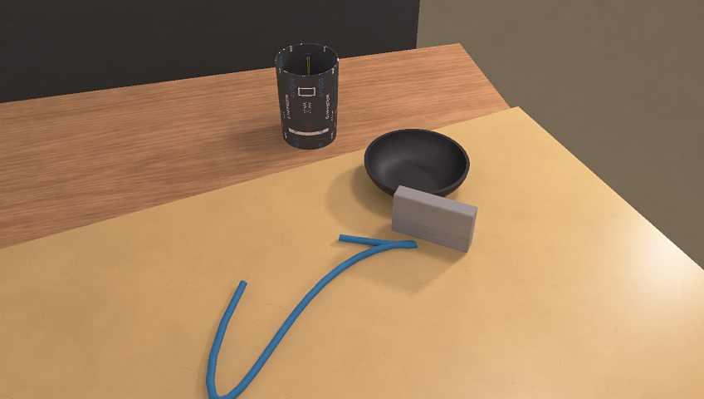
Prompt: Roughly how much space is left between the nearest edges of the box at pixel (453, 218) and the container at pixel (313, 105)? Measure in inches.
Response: 4.7

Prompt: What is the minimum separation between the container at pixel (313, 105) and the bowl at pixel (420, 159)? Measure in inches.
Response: 1.9

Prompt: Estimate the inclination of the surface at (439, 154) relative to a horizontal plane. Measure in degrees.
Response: 46

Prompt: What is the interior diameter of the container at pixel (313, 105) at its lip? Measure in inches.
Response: 2.2

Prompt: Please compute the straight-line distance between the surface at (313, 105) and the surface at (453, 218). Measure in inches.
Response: 6.8

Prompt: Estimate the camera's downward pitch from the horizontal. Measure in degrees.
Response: 41

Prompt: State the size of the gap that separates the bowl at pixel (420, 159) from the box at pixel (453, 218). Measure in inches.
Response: 0.3

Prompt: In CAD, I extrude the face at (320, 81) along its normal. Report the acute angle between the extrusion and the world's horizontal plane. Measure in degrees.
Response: 1

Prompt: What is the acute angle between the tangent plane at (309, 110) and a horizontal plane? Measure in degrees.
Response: 88

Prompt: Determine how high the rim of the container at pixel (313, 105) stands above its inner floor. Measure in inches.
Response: 3.0

